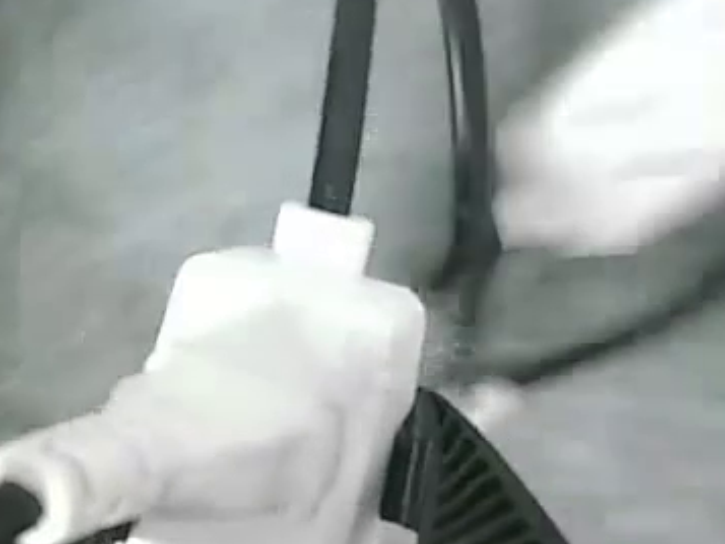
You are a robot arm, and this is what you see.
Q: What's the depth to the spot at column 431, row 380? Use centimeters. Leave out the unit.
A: 18.0
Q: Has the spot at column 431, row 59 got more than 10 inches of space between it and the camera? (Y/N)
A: N
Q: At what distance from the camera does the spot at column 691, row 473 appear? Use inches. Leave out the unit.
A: 7.3
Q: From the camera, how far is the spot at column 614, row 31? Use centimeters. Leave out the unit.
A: 16.6
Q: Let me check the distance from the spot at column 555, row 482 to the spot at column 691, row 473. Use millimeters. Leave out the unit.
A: 26
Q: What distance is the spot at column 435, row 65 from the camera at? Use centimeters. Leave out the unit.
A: 16.8
